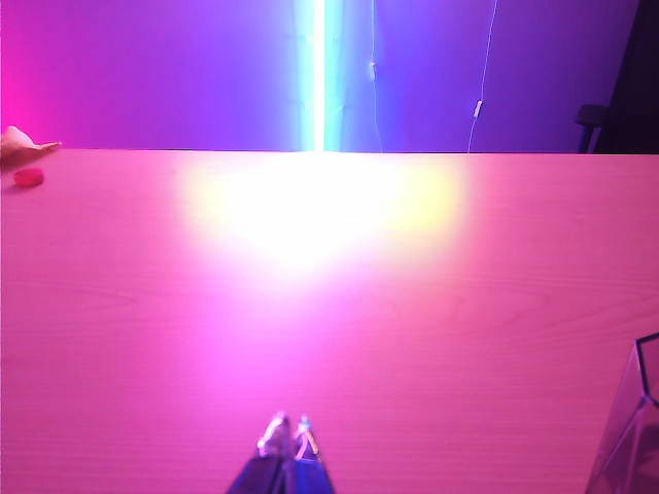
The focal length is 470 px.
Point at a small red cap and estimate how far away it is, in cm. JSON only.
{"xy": [28, 178], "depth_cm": 59.7}
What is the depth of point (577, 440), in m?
0.270
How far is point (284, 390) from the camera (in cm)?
30.1
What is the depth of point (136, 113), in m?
1.874
